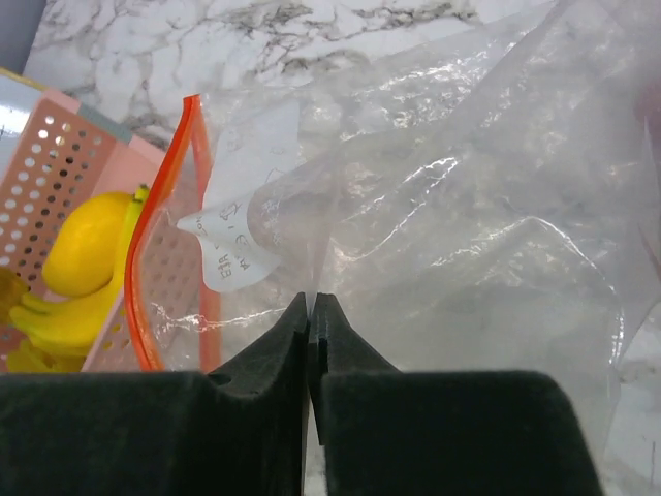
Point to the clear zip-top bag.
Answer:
(434, 238)

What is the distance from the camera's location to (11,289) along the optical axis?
1.119 ft

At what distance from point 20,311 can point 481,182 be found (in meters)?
0.38

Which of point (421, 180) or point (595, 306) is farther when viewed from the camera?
point (421, 180)

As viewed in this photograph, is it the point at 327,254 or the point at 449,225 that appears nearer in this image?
the point at 449,225

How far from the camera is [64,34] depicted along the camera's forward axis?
51.8 centimetres

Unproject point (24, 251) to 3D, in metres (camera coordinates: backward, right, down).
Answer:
(-0.416, -0.319, 0.002)

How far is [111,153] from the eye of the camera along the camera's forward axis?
43.7cm

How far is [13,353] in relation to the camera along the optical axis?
15.67 inches

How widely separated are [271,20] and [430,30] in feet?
0.51

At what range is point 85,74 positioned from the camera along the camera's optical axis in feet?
1.59

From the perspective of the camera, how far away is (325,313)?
11.9 cm

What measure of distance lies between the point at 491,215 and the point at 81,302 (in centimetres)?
35.8

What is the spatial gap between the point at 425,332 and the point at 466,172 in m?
0.11

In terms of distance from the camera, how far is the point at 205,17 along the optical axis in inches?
16.29

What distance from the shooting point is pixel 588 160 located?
0.25 m

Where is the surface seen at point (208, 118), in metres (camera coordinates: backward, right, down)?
(-0.374, -0.115, -0.122)

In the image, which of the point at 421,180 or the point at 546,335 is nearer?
the point at 546,335
